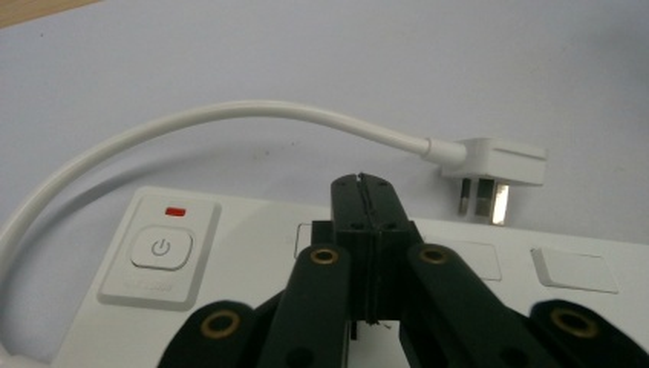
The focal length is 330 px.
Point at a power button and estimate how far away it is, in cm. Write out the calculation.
Location: (161, 252)
Edges: (132, 248), (190, 248)
Size in the image = 190 − 132 = 58 px
Real size ≈ 1.8 cm
Depth = focal length × real size ÷ size in the image = 330 × 1.8 ÷ 58 = 10.2 cm
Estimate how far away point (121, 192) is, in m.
0.148
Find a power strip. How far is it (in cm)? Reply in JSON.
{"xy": [204, 249], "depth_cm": 11.0}
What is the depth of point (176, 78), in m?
0.191
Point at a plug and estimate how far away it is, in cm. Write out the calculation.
Location: (504, 163)
Edges: (484, 216), (499, 139)
Size in the image = √((499 − 484)² + (216 − 139)²) = 78 px
Real size ≈ 3.4 cm
Depth = focal length × real size ÷ size in the image = 330 × 3.4 ÷ 78 = 14.4 cm
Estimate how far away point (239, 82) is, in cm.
19.5
